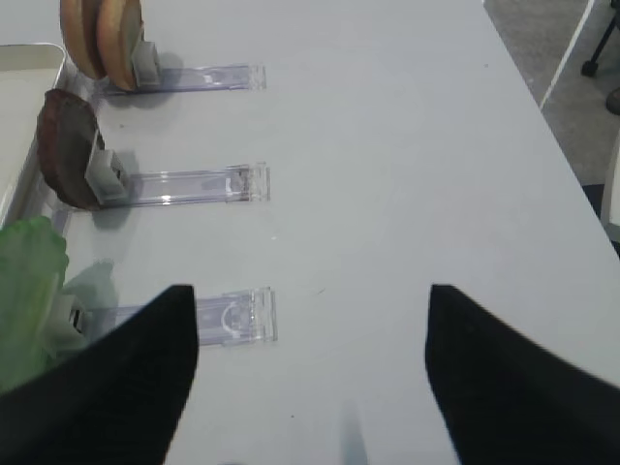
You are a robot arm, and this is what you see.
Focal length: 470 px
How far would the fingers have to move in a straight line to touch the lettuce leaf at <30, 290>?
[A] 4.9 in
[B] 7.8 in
[B]
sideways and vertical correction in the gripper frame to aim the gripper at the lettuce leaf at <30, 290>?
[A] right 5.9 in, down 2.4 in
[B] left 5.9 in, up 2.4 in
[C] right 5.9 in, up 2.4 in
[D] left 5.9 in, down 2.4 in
[D]
